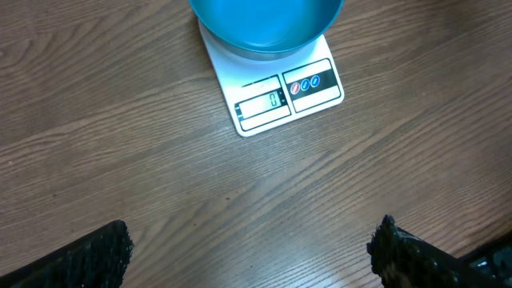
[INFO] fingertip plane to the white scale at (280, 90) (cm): 26
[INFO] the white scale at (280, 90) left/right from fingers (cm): 3 right
